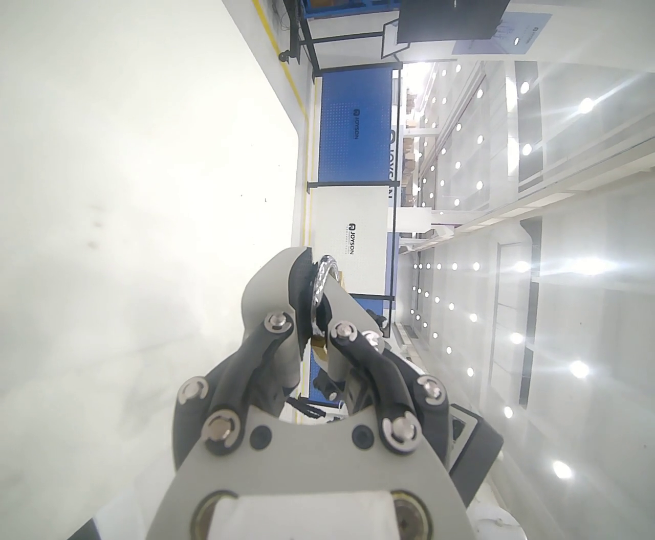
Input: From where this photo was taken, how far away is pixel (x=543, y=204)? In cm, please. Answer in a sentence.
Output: Along the camera's viewing axis, pixel (x=543, y=204) is 338.1 centimetres out.
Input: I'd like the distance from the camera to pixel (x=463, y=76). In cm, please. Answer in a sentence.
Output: In this image, the depth of pixel (x=463, y=76) is roughly 455.1 centimetres.
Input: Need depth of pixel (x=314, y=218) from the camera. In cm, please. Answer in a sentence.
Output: The z-distance from the camera to pixel (x=314, y=218) is 339.4 centimetres.
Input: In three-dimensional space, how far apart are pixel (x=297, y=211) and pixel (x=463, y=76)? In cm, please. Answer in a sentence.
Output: Taking depth into account, pixel (x=297, y=211) and pixel (x=463, y=76) are 460.7 centimetres apart.
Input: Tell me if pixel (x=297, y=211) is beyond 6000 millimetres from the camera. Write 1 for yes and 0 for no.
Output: 0
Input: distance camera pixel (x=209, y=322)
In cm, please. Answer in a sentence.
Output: The distance from the camera to pixel (x=209, y=322) is 36.2 centimetres.
